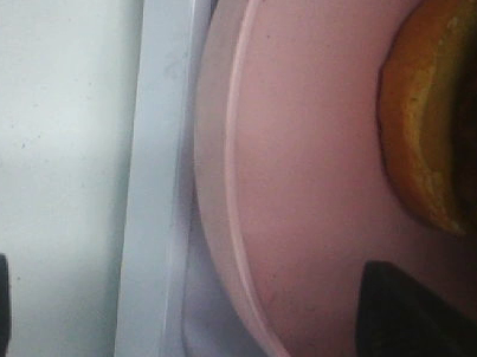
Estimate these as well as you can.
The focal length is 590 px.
the burger at pixel (476, 110) L/R of the jaws: Right.
the burger at pixel (476, 110) along-axis distance ahead of gripper: 3 in.
tool-frame move to the round pink plate at pixel (310, 156): Right: 2 in, up: 0 in, forward: 3 in.
